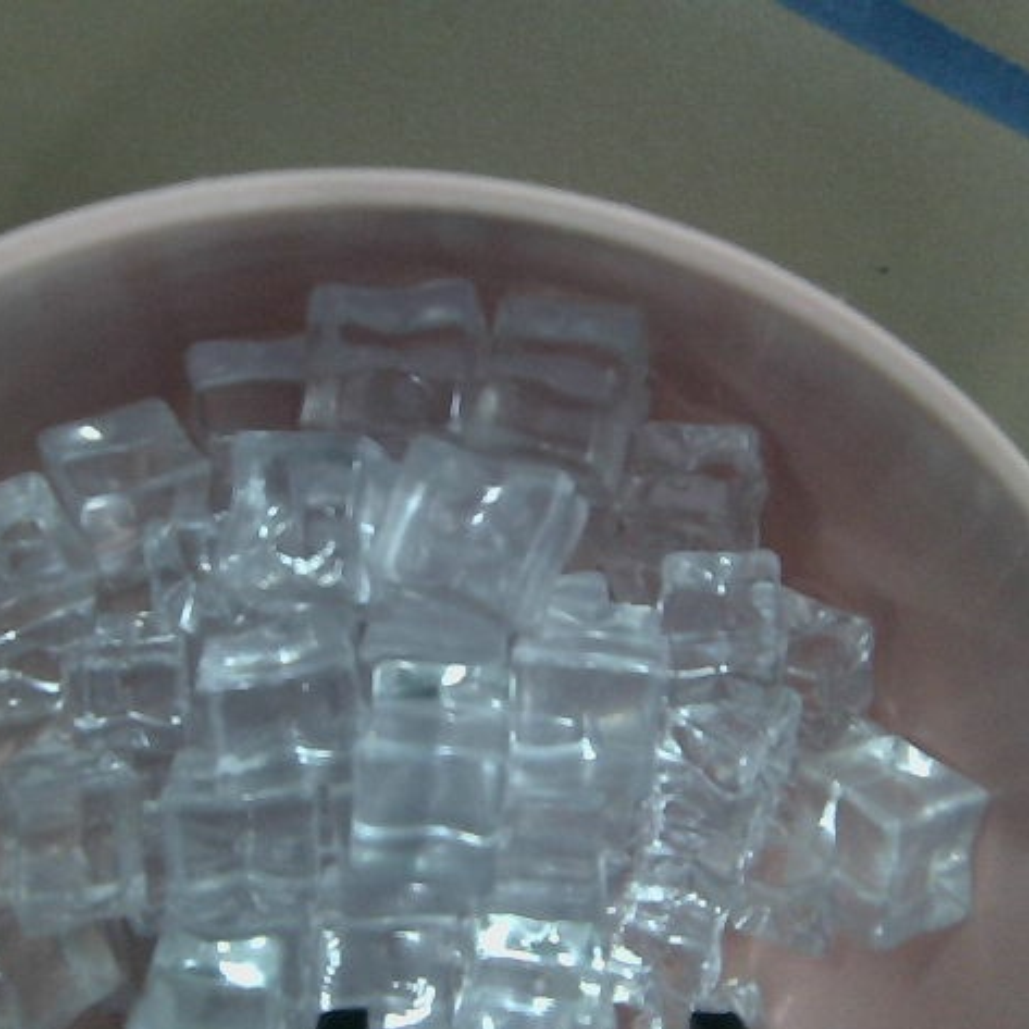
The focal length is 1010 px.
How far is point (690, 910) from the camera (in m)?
0.174
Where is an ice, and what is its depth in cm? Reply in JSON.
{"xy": [122, 466], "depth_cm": 16.0}
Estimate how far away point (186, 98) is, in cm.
18.9
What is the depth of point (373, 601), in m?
0.148
